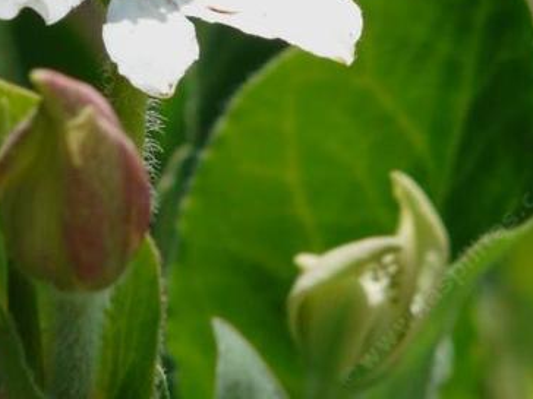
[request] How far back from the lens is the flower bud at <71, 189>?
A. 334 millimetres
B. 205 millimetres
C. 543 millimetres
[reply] B
